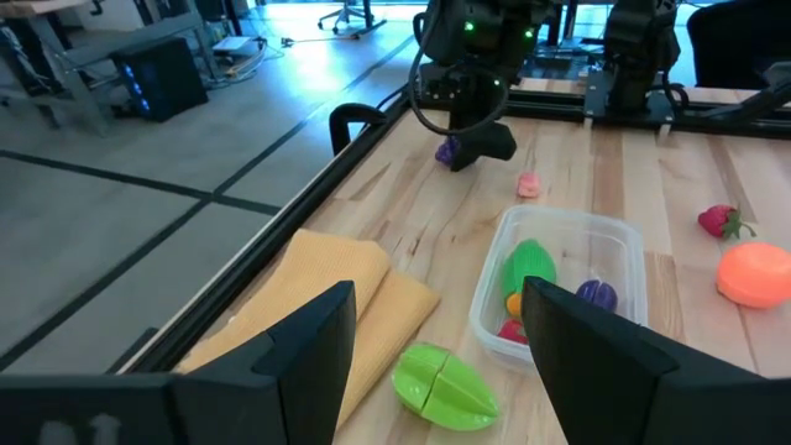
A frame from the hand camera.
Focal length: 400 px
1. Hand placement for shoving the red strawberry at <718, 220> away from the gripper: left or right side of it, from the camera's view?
left
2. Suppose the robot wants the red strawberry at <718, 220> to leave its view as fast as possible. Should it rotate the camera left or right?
left
